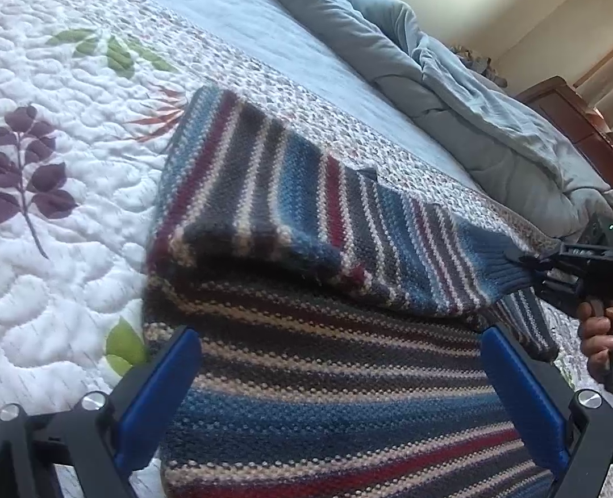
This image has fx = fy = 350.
Of pixel (x=145, y=62) and pixel (x=141, y=418), which lies nearer to the camera?
Answer:
Pixel (x=141, y=418)
please estimate depth for pixel (x=241, y=154)
Answer:
23.6cm
Does pixel (x=246, y=90) or pixel (x=120, y=400) sit farther from the camera?
Answer:
Pixel (x=246, y=90)
How far apart are pixel (x=401, y=267) and pixel (x=241, y=154) in real space, point to point?
Answer:
15.0cm
Work out how far pixel (x=401, y=267) is from the camera's viewpoint.
Answer:
27.2cm
Along the viewing direction, how far away is pixel (x=43, y=224)?
Answer:
13.3cm
